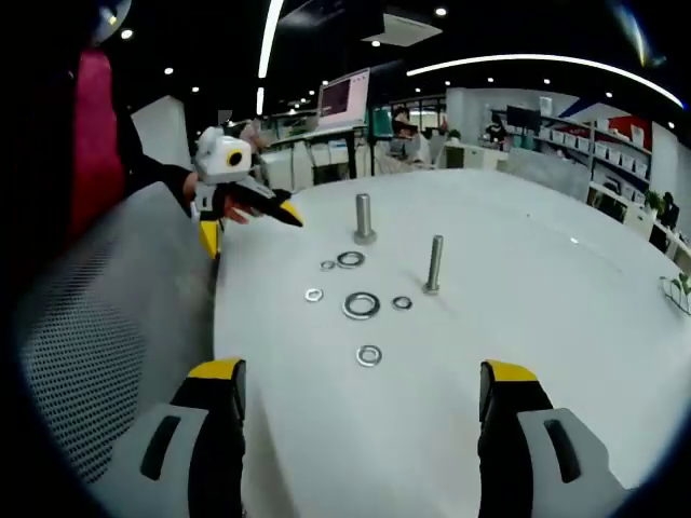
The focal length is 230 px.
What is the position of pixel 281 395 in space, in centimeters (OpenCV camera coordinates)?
(-5.2, 9.6, 14.0)

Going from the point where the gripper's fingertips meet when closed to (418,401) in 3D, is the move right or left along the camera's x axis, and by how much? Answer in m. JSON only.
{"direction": "right", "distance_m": 0.040}

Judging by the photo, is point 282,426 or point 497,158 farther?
point 497,158

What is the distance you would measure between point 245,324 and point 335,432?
13.5cm

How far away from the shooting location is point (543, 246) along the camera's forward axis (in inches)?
11.48

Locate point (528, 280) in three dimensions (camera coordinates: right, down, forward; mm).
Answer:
(219, 21, 225)

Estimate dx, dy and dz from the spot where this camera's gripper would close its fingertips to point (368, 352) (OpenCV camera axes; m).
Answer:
(0.008, 0.008, 0.046)

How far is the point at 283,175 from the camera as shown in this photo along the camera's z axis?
2062 mm

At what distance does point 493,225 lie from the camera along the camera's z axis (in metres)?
0.363

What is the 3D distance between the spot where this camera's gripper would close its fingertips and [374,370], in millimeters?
38

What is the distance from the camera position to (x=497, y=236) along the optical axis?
324mm

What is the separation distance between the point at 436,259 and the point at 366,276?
0.085 m

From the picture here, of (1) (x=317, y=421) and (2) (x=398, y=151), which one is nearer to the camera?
(1) (x=317, y=421)

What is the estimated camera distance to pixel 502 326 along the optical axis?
0.575 ft

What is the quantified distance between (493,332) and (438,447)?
0.374ft

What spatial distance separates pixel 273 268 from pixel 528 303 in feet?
1.012

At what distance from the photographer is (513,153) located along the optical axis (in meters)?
0.929

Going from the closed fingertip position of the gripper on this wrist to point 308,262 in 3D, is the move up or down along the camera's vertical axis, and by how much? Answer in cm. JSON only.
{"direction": "up", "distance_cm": 6.3}

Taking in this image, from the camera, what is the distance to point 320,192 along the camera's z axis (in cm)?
56.2

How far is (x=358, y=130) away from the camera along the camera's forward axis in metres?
0.745

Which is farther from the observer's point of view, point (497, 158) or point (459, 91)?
point (459, 91)

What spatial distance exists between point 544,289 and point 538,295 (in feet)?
0.064

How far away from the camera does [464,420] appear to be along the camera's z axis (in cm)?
11.3

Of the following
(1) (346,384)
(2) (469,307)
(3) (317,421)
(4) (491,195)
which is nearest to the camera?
(3) (317,421)

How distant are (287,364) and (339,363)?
4.2 cm

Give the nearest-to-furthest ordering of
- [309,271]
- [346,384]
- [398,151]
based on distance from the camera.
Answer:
[346,384], [309,271], [398,151]

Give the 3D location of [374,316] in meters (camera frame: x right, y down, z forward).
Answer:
(0.019, 0.048, 0.204)
